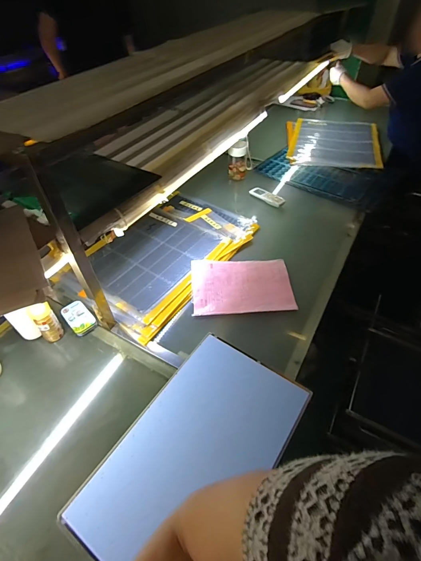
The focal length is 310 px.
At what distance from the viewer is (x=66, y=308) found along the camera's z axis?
87.4 cm

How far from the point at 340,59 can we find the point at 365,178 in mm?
658

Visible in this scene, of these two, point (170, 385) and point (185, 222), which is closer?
point (170, 385)

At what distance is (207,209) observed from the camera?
121.7cm

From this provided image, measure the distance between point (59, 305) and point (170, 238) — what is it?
1.382 feet

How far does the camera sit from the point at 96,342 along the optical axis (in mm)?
833

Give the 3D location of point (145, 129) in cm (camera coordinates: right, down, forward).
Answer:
(-22.1, -51.5, 105.6)

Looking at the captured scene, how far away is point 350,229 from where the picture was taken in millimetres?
1159

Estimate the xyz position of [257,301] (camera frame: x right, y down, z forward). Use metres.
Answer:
(0.139, 0.063, 0.917)

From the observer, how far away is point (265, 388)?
28.67 inches

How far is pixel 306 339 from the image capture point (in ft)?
2.735

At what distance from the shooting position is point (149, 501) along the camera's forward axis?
0.596m

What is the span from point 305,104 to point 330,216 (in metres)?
1.129

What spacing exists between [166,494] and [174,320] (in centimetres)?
40.5

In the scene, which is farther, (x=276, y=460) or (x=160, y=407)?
(x=160, y=407)

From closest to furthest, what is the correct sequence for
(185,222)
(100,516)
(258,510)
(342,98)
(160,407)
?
1. (258,510)
2. (100,516)
3. (160,407)
4. (185,222)
5. (342,98)

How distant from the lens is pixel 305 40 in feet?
6.306

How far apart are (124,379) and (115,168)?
600 mm

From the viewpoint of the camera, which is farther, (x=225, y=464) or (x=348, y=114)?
(x=348, y=114)

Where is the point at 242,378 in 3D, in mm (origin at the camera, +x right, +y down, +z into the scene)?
(76, 232, 738)

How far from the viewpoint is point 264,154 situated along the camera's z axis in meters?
2.095

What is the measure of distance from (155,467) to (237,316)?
424 mm

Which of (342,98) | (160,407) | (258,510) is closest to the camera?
(258,510)
